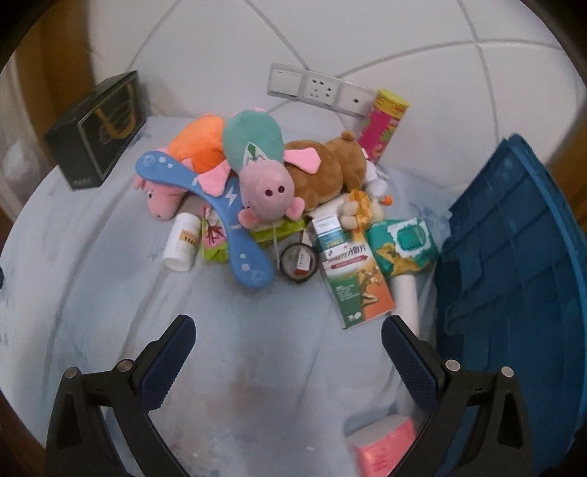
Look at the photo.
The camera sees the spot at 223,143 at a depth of 28.7 cm.
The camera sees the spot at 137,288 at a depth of 28.0 cm.
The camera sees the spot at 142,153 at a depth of 41.6 cm.
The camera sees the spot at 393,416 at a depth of 22.5 cm.
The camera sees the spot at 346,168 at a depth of 36.2 cm.
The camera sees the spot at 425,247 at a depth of 34.4 cm.
